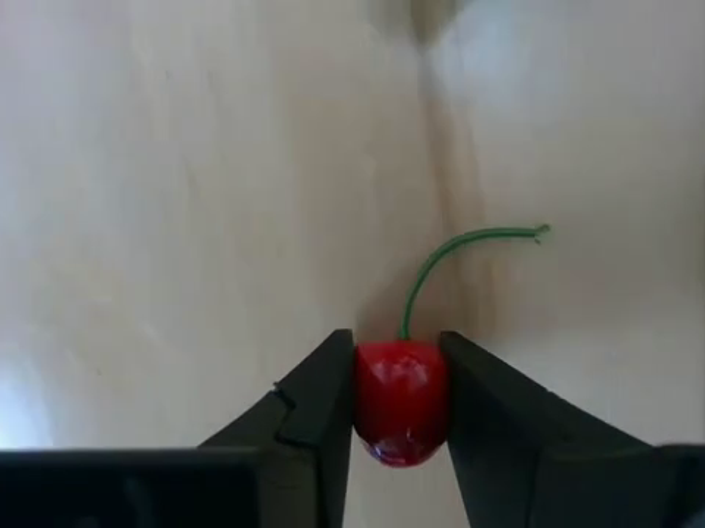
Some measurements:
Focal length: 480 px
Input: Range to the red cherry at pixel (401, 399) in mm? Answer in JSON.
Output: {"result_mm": 90}
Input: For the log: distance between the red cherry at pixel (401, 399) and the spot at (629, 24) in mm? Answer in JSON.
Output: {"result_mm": 92}
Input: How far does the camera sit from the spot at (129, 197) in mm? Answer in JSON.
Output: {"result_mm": 113}
